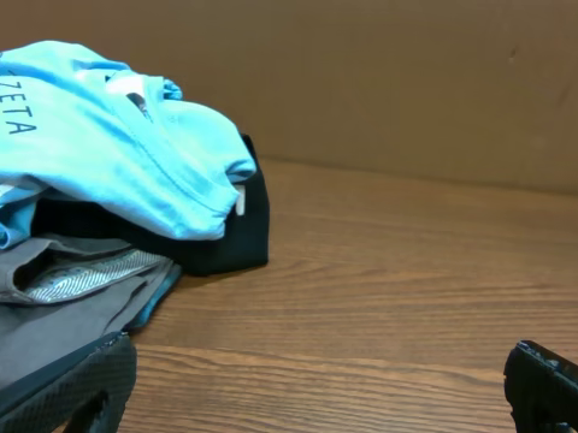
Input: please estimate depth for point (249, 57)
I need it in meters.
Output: It's about 0.538 m away.
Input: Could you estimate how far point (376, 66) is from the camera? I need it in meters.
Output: Its depth is about 0.527 m.
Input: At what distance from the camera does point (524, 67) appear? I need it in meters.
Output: Somewhere near 0.510 m.
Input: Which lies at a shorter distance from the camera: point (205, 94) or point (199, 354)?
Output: Point (199, 354) is nearer the lens.
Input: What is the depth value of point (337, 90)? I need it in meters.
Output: 0.551 m.
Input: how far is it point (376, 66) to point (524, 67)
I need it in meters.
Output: Estimated: 0.206 m.
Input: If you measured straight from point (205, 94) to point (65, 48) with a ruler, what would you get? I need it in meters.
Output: ~0.237 m
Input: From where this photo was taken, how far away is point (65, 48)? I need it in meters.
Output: I'd say 0.351 m.
